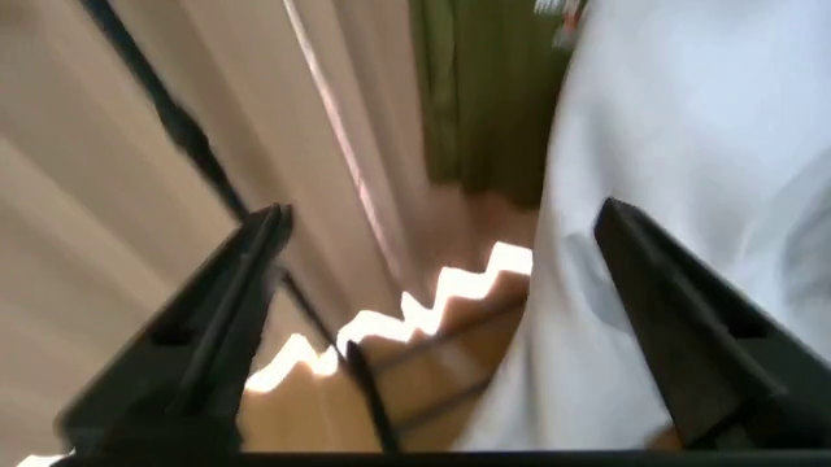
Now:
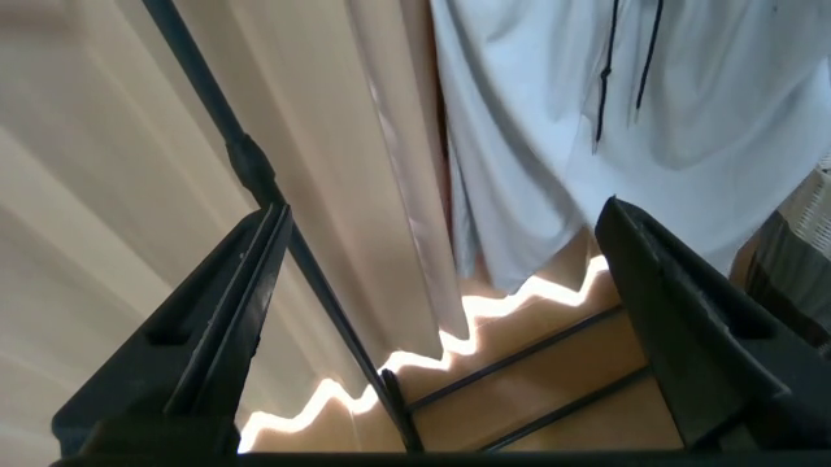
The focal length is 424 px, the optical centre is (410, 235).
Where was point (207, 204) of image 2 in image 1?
[166, 169]
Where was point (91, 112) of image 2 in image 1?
[51, 79]
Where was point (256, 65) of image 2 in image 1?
[203, 39]
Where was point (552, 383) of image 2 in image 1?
[504, 348]
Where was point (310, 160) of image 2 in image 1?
[261, 129]
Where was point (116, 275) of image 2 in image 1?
[83, 235]
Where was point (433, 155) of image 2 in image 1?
[376, 126]
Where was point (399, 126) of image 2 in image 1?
[341, 98]
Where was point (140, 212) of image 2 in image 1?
[103, 175]
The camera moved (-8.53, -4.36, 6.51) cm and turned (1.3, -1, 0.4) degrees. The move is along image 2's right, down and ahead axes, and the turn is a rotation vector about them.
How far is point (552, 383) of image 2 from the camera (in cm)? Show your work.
Match in image 1: (504, 348)
Lens distortion: small
With the camera's turn undone = (504, 348) rotated by (-1.3, 1, -0.4) degrees = (513, 358)
Shift in x = 513 - 552 = -39 px
Pixels from centre = 513 - 410 = 103 px
Depth = (focal length × move right - pixels from centre × move ahead) / shift = (424 × (-8.53) - 103 × 6.51) / (-39) = (-3616.72 - 670.53) / (-39) = -4287.25 / (-39) = 109.9 cm
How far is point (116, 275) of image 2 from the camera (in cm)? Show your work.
Match in image 1: (83, 235)
Lens distortion: small
With the camera's turn undone = (83, 235) rotated by (-1.3, 1, -0.4) degrees = (95, 247)
Shift in y = 247 - 275 = -28 px
Pixels from centre = 247 - 235 = 12 px
Depth = (focal length × move down - pixels from centre × move ahead) / shift = (424 × (-4.36) - 12 × 6.51) / (-28) = (-1848.64 - 78.12) / (-28) = -1926.76 / (-28) = 68.8 cm
